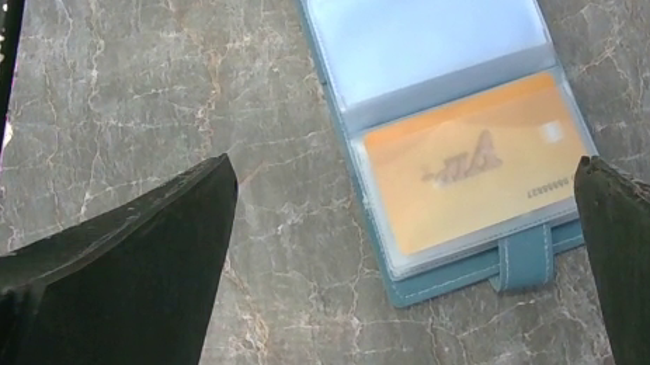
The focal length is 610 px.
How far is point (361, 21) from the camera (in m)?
0.264
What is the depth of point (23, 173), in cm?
26.5
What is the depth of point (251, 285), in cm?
25.5
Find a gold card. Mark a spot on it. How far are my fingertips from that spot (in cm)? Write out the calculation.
Where the fingertips would meet: at (403, 168), depth ~ 15.0 cm
Gold card: at (472, 160), depth ~ 25.1 cm
Forward = object depth - fingertip depth = 25.1 - 15.0 = 10.1 cm
Right of the fingertips ~ 2.7 cm
Down from the fingertips ~ 0.8 cm
Straight-line distance = sqrt(forward**2 + right**2 + down**2) = sqrt(10.1**2 + 2.7**2 + 0.8**2) = 10.5 cm
